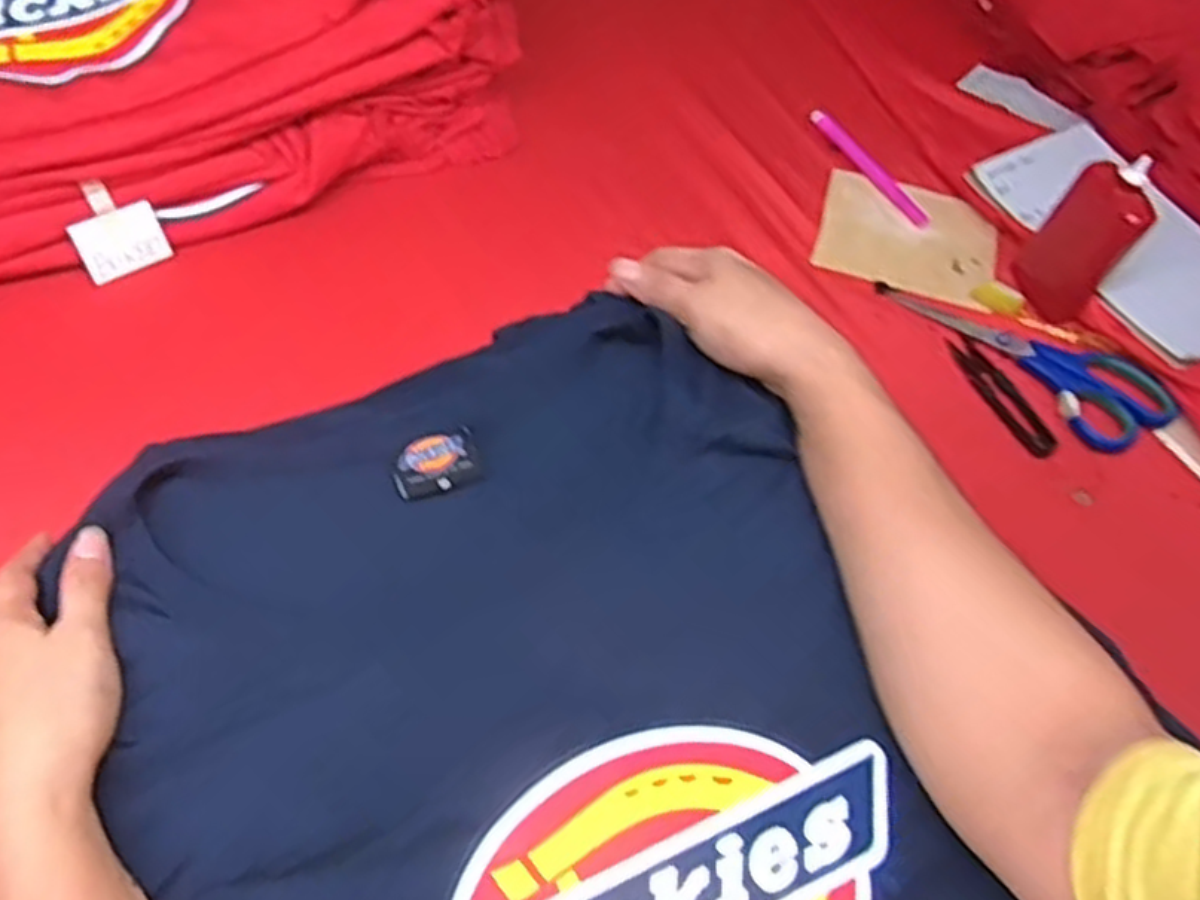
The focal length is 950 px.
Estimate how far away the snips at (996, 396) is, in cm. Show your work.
Edges: (949, 339), (1048, 457)
True size ≈ 10.0 cm
Size in the image = √((1048 - 949)² + (457 - 339)²) = 154 px
Depth = focal length · true size / size in the image = 950 · 10.0 / 154 = 61.7 cm
